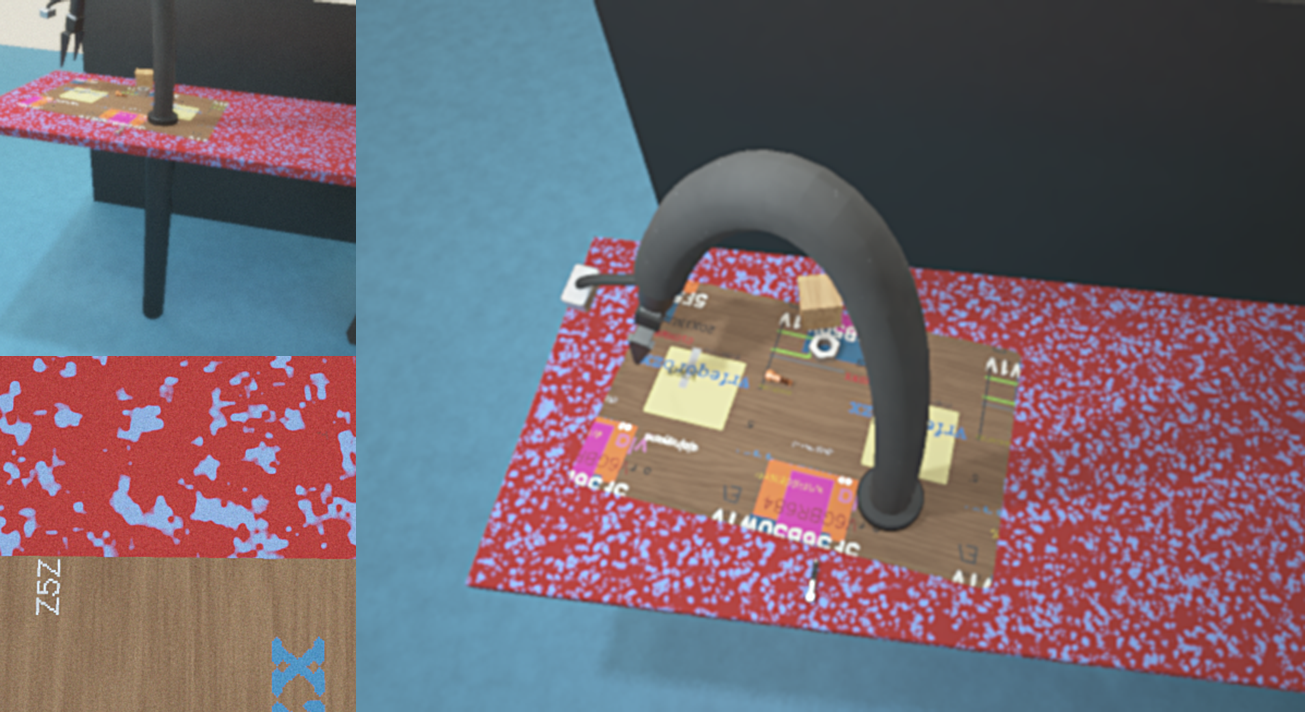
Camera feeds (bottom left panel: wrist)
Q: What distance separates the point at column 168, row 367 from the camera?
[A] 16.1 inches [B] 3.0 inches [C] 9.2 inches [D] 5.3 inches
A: C
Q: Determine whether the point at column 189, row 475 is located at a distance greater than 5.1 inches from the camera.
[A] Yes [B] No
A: A
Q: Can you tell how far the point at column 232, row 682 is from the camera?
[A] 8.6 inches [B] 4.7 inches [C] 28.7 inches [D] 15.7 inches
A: A
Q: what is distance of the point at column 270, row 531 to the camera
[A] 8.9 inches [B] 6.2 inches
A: A
